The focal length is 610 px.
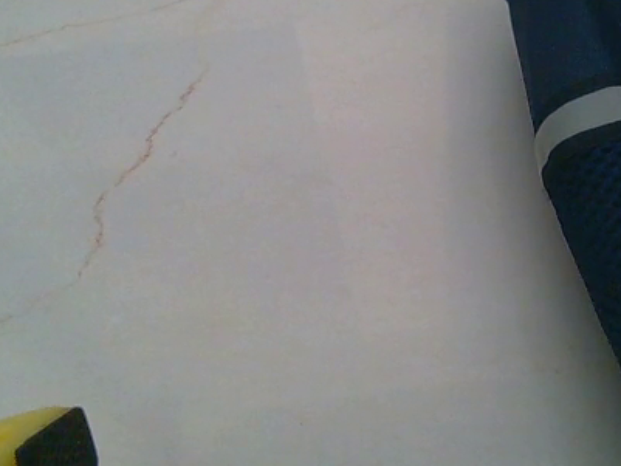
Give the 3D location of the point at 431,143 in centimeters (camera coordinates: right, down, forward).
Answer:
(4.3, -3.2, 21.3)

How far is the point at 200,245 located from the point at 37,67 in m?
0.135

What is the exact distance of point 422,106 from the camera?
0.225 meters

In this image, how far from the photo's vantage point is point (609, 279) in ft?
0.424

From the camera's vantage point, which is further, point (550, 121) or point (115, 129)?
point (115, 129)

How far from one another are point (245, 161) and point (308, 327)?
0.073 metres

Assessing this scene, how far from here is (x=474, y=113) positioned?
0.217 m

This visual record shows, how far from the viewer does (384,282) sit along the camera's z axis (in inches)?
7.19

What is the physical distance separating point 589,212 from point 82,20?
25.1 centimetres

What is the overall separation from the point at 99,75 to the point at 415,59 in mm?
134

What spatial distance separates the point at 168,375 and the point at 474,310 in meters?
0.089

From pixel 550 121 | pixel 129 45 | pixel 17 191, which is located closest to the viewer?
pixel 550 121

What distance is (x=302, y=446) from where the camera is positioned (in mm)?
159

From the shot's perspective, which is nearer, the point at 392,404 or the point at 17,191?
the point at 392,404

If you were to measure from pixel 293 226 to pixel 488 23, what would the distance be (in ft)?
0.416

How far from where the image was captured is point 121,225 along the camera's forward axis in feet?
0.703

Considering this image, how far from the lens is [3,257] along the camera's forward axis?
0.704 ft

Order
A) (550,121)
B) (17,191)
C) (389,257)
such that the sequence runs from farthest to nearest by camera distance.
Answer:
(17,191), (389,257), (550,121)

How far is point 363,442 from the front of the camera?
0.157 meters

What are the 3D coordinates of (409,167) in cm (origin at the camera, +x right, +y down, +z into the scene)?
(3.4, -2.3, 20.8)

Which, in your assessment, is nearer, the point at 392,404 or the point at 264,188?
the point at 392,404

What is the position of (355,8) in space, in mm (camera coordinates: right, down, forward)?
(20, -100, 268)

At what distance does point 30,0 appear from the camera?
12.32 inches
